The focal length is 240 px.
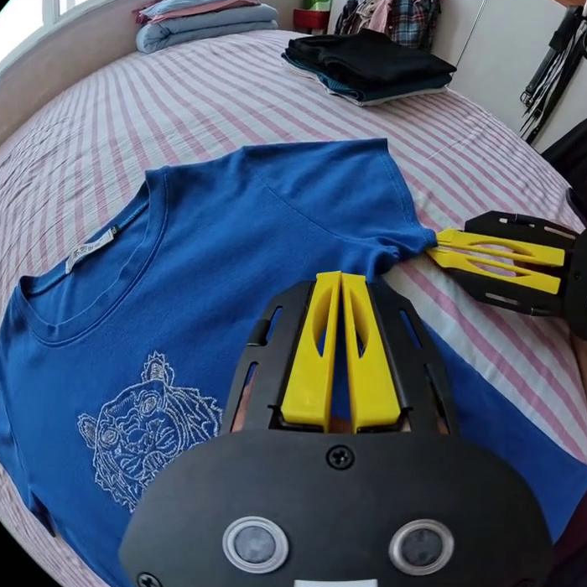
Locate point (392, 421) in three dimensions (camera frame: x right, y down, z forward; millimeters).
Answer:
(28, 38, 60)

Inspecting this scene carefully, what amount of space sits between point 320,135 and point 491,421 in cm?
45.3

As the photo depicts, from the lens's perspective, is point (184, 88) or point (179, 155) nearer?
point (179, 155)

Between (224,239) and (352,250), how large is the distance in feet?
0.45

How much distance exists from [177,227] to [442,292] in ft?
1.02

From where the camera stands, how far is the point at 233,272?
0.23m

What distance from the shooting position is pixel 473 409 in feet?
0.56

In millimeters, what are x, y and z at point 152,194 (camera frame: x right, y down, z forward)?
(-183, -118, 257)

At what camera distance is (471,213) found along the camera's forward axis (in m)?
0.27

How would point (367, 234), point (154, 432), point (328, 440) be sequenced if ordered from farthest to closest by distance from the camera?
point (367, 234) → point (154, 432) → point (328, 440)

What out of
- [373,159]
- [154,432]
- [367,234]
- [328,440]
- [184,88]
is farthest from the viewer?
[184,88]

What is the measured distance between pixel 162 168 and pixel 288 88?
14.36 inches

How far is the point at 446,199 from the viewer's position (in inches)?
10.82

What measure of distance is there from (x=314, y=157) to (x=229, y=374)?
0.940 ft

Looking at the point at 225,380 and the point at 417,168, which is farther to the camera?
the point at 417,168

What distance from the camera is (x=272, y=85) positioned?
1.358 feet

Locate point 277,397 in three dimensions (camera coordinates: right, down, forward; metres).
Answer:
(-0.006, 0.032, 0.070)

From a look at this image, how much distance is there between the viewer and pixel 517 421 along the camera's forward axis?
157 mm

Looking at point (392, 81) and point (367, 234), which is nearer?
point (367, 234)

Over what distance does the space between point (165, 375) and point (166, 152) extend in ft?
1.10

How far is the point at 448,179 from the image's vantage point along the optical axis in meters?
0.29

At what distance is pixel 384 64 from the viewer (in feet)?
1.11

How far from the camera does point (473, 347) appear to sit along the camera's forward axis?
0.657ft
